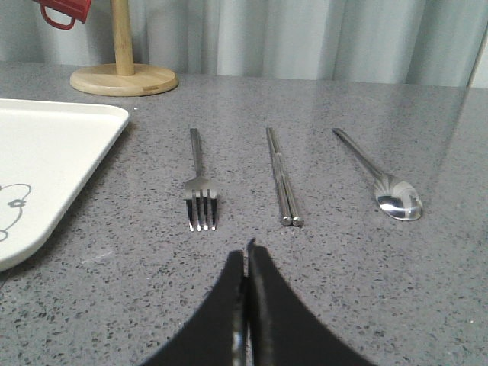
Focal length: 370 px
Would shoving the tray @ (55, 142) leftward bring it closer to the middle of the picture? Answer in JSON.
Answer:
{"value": "no"}
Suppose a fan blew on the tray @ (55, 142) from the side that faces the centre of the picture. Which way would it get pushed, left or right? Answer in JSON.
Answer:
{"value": "left"}
